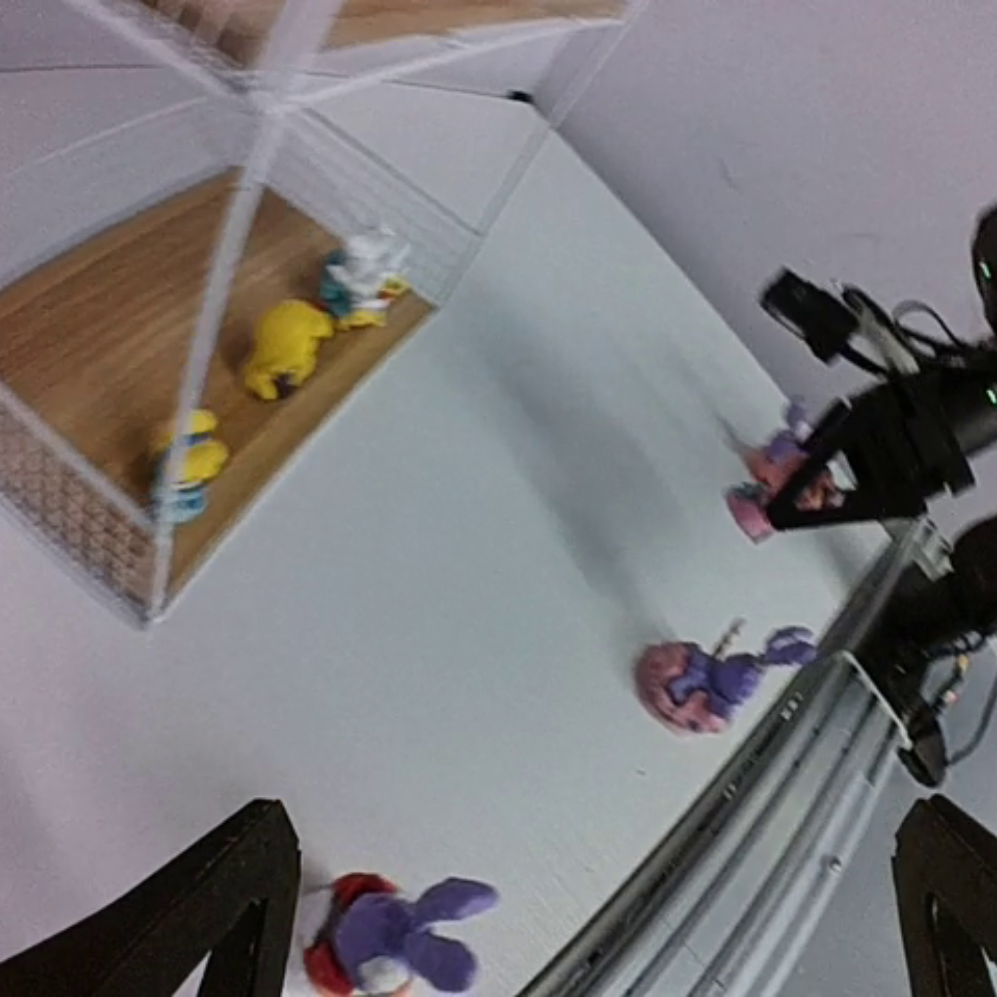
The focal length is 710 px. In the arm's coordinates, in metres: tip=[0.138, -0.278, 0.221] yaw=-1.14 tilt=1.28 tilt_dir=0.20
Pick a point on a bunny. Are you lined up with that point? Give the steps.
Bunny: at (376, 944)
Spot straight below the gripper: (270, 930)
Offset right in the image ≈ 0.019 m
Offset up in the image ≈ -0.003 m
Image right, in the arm's axes = (cos(yaw), sin(yaw)) = (cos(-1.14), sin(-1.14)) = (0.418, -0.909)
Image up, in the arm's axes = (-sin(yaw), cos(yaw)) = (0.909, 0.418)
Move = offset right · image right + offset up · image up = 0.019 · (0.418, -0.909) + (-0.003) · (0.909, 0.418) = (0.005, -0.019) m
New position = tip + move = (0.138, -0.278) + (0.005, -0.019) = (0.143, -0.297) m
Length of the move = √(0.005² + (-0.019)²) = 0.01965 m
Lined up (within 0.02 m)? 0.01965 < 0.02, so yes
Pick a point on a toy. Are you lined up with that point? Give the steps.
Toy: at (690, 686)
Spot straight below the gripper: (270, 930)
Offset right in the image ≈ 0.197 m
Offset up in the image ≈ 0.164 m
Image right, in the arm's axes = (cos(yaw), sin(yaw)) = (cos(-1.14), sin(-1.14)) = (0.418, -0.909)
Image up, in the arm's axes = (-sin(yaw), cos(yaw)) = (0.909, 0.418)
Move = offset right · image right + offset up · image up = 0.197 · (0.418, -0.909) + 0.164 · (0.909, 0.418) = (0.231, -0.111) m
New position = tip + move = (0.138, -0.278) + (0.231, -0.111) = (0.369, -0.389) m
Length of the move = √(0.231² + (-0.111)²) = 0.256 m
Lined up (within 0.02 m)? 0.256 ≥ 0.02, so no
